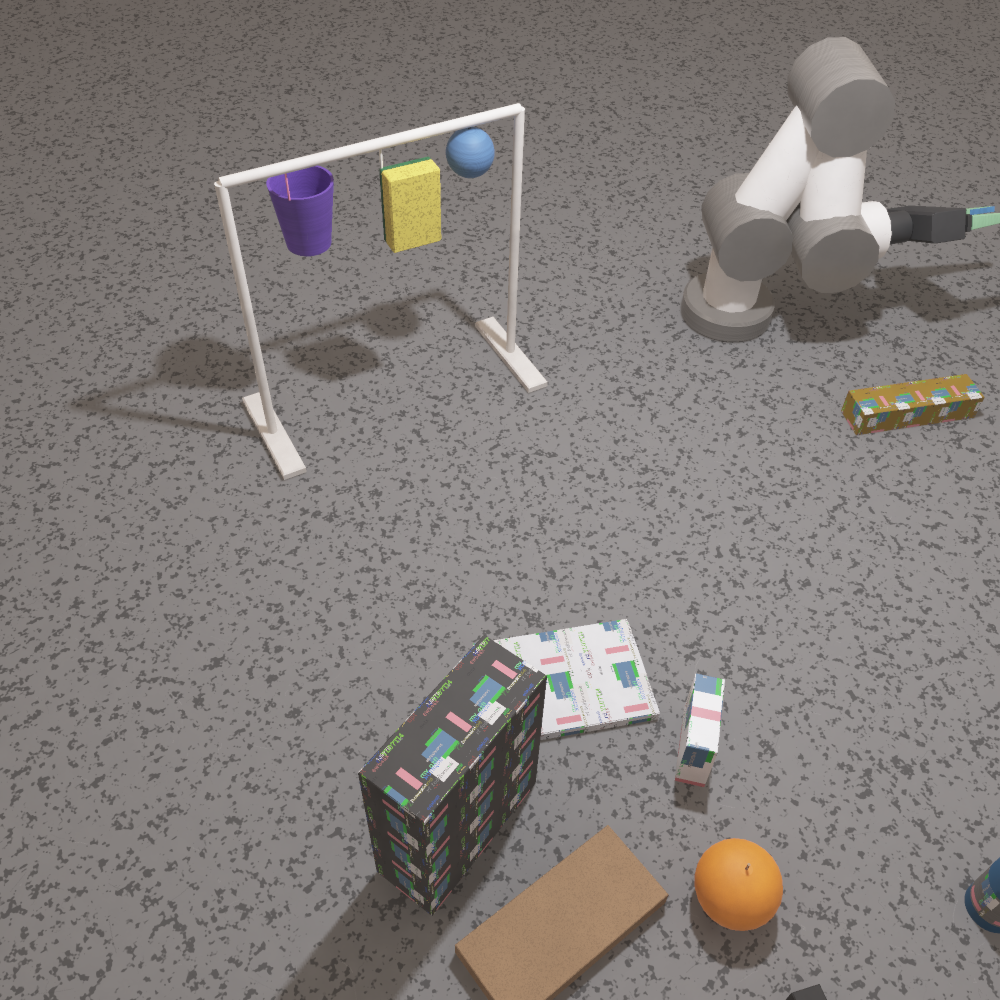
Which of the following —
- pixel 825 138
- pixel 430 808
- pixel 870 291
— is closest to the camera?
pixel 430 808

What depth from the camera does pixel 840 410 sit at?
54.21 inches

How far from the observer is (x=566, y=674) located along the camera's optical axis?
107.8cm

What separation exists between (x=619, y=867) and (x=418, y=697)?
27.5 cm

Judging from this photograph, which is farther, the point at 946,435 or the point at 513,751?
the point at 946,435

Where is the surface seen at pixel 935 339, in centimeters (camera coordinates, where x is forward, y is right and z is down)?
(148.1, 64.4, -23.7)

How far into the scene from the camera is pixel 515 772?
36.23 inches

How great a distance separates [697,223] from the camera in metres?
1.67

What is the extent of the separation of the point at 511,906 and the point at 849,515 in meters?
0.65

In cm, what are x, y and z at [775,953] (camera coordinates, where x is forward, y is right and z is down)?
(90.6, 24.9, 41.0)

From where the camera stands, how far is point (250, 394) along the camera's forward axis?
137.3cm

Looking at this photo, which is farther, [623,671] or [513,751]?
[623,671]

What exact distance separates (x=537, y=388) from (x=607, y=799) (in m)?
0.60

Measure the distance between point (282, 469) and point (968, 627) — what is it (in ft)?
2.76

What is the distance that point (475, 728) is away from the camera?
81.7cm

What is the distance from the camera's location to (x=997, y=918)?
90.1cm

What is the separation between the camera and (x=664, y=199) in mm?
1712
